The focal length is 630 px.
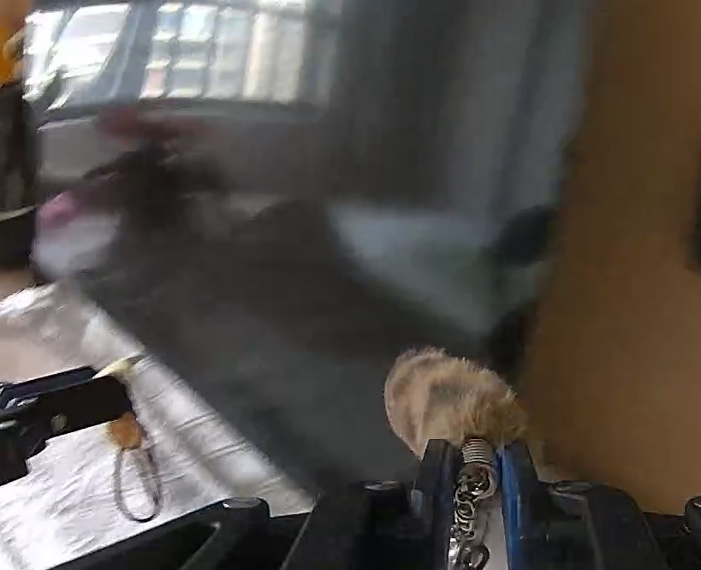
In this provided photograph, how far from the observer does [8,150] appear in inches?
32.59

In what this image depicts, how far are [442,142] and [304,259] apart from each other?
5.21 inches

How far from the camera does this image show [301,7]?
350mm

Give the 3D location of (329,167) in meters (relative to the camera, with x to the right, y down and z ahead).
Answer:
(-0.012, -0.066, 0.356)

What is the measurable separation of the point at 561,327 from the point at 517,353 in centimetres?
14.2

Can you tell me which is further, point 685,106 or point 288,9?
point 288,9

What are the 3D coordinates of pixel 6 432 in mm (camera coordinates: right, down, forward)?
(-124, 50, 200)

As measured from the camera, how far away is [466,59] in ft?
0.897

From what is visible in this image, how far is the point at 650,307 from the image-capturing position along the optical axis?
36.1cm

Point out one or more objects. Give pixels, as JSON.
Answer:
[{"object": "white lace cloth", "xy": [38, 481]}]

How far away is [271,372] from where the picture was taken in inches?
17.93

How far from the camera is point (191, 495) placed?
0.525 meters

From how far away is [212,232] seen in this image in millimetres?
472

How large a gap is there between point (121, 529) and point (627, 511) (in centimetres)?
50.8

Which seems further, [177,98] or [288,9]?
[177,98]

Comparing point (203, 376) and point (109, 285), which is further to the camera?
point (109, 285)

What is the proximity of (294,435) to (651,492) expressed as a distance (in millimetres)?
258

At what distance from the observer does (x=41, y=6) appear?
27.21 inches
